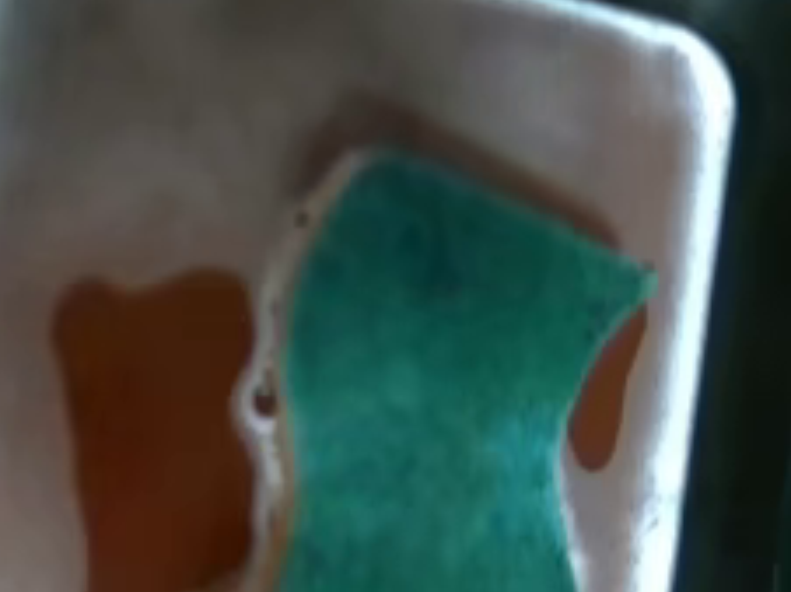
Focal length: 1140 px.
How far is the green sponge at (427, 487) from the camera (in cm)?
24.1
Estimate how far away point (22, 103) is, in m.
0.234
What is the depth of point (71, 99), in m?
0.237
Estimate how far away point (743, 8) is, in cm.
25.7
